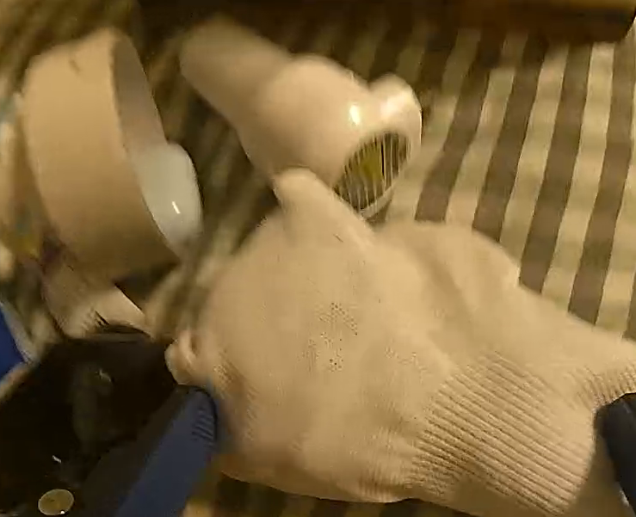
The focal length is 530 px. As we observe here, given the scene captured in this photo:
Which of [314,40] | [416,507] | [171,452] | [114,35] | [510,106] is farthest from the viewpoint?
[314,40]

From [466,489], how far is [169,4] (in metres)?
0.211

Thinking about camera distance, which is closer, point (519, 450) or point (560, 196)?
point (519, 450)

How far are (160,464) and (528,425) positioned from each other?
0.071m

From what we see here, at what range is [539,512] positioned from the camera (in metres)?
0.095

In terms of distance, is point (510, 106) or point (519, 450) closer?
point (519, 450)

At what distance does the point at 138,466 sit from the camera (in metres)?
0.081

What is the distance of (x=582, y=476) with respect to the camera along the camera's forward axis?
91mm

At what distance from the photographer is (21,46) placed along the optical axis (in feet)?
0.690

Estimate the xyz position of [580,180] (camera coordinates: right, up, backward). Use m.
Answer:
(0.083, 0.025, -0.154)

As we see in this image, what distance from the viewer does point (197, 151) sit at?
204 millimetres

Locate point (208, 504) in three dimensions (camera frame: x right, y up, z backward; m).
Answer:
(-0.037, -0.076, -0.152)

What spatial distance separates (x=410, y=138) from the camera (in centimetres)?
16.1

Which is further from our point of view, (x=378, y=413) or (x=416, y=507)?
(x=416, y=507)

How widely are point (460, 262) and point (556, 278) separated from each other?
48mm

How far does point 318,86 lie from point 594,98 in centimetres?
9.8

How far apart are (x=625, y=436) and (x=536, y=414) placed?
19mm

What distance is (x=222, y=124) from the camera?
206mm

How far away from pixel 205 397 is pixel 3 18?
0.748 ft

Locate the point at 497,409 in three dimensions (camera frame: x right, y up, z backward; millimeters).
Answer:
(35, -31, -99)

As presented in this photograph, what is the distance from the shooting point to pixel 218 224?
183mm

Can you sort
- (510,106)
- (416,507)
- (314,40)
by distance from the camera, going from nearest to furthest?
1. (416,507)
2. (510,106)
3. (314,40)

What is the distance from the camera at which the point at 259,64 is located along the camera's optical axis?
0.168m
